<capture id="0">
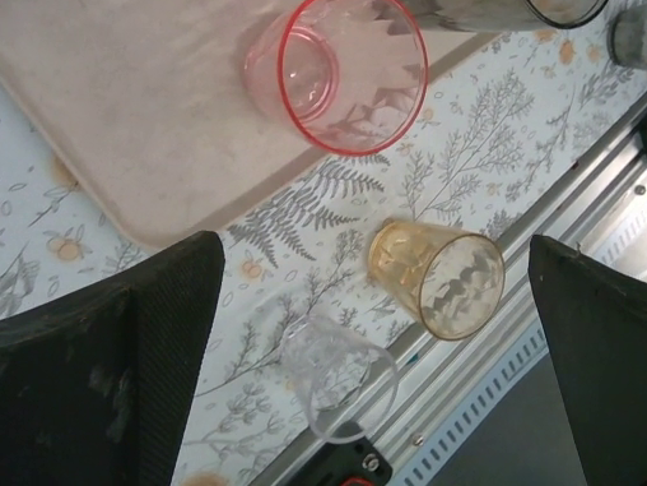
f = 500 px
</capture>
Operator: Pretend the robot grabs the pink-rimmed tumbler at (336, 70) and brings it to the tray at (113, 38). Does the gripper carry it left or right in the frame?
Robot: left
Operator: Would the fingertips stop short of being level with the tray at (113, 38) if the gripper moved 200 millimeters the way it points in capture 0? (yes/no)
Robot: no
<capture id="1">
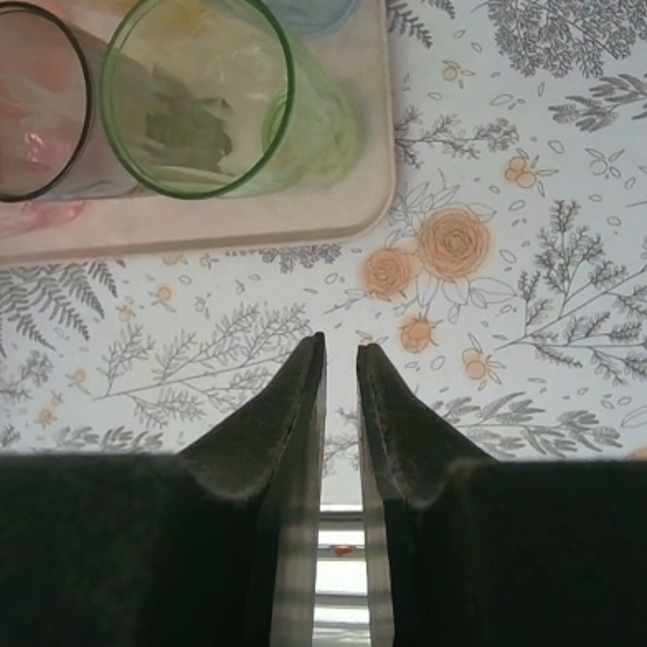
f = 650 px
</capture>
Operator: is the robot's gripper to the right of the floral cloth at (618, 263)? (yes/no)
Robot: no
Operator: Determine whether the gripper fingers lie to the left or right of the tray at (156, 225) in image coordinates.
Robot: right
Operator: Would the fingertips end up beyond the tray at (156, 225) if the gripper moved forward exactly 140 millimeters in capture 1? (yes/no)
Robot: no
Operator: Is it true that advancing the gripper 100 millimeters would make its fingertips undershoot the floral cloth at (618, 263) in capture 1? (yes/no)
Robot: yes
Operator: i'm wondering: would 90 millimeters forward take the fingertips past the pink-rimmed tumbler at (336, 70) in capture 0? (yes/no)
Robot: no
